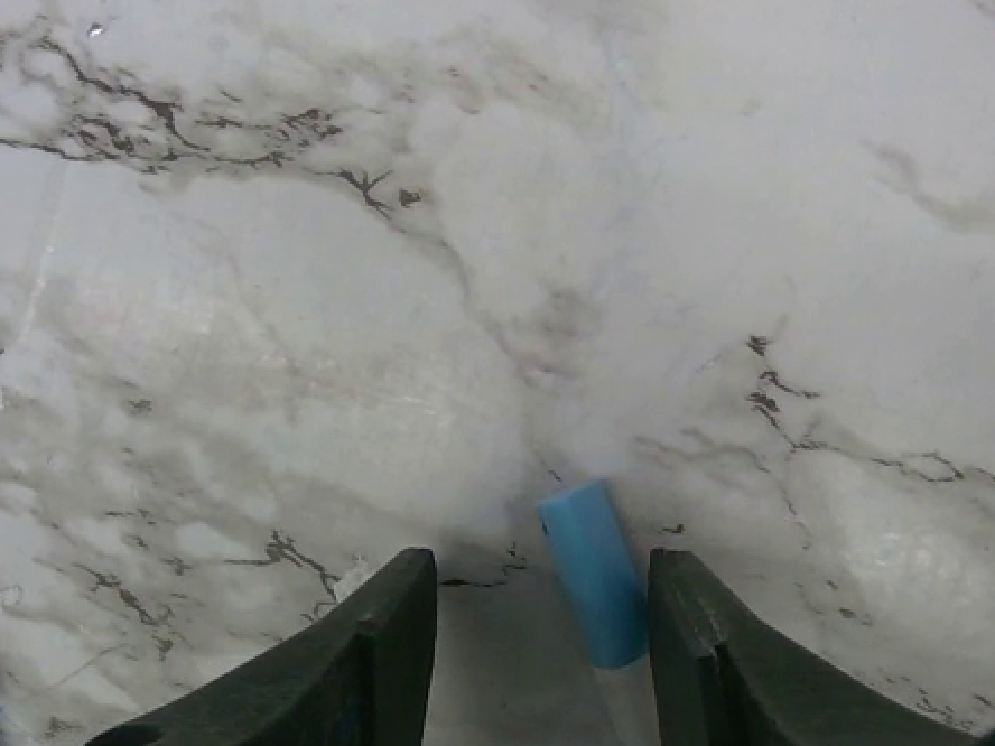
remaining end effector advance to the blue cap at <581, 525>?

0.005m

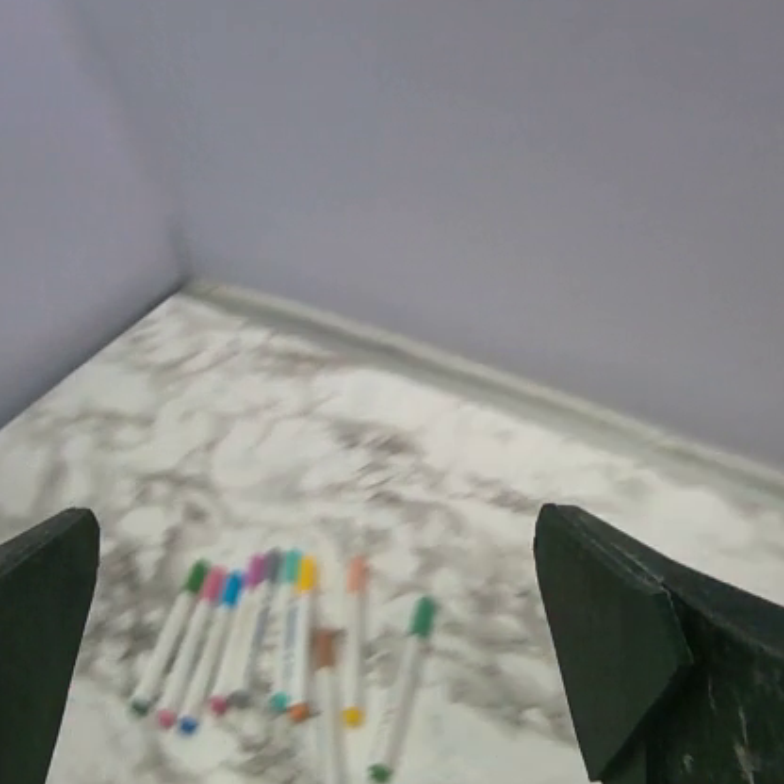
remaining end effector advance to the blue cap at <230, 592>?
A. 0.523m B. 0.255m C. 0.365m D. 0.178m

D. 0.178m

